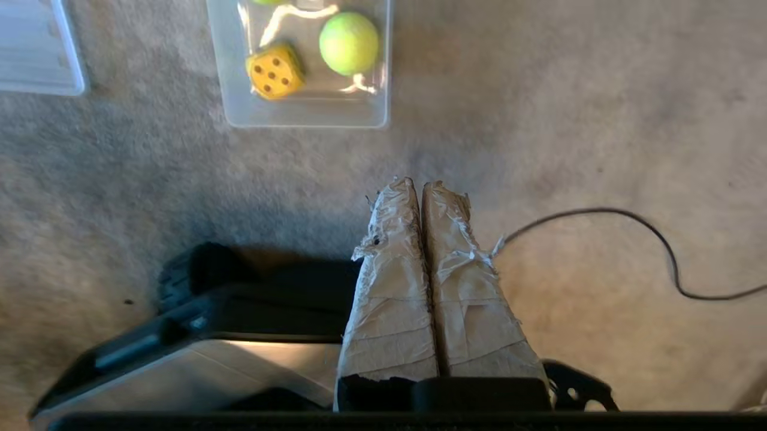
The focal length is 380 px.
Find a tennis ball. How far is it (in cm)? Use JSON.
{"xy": [350, 33], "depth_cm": 39.7}
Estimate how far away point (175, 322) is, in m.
0.397
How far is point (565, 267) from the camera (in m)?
0.676
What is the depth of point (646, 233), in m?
0.647
